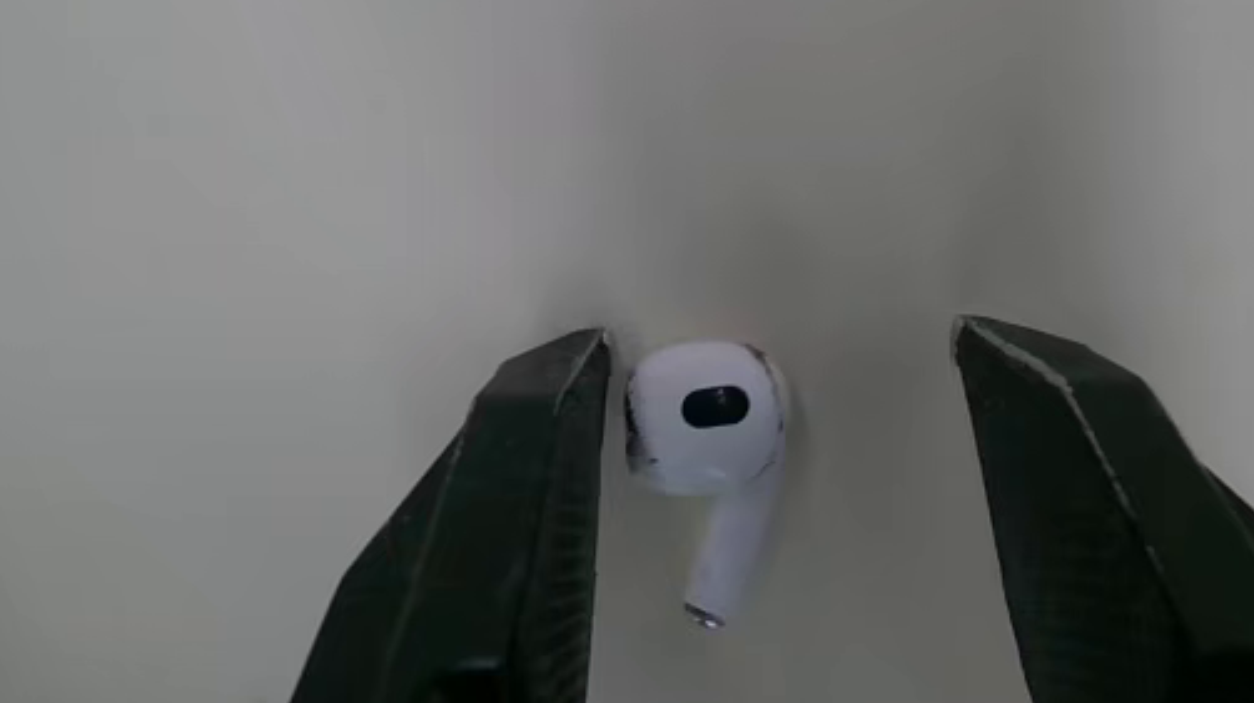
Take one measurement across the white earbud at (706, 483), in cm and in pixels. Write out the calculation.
Actual span ≈ 3.2 cm
Edge pixels: (706, 342), (706, 626)
Apparent span = 626 - 342 = 284 px
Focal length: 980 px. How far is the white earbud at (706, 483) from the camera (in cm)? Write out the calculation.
Depth = focal length * actual span / apparent span = 980 * 3.2 / 284 = 11.0 cm
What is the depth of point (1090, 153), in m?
0.104
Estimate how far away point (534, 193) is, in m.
0.100
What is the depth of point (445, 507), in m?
0.069
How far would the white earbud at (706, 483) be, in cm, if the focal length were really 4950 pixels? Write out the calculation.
Depth = focal length * actual span / apparent span = 4950 * 3.2 / 284 = 55.8 cm
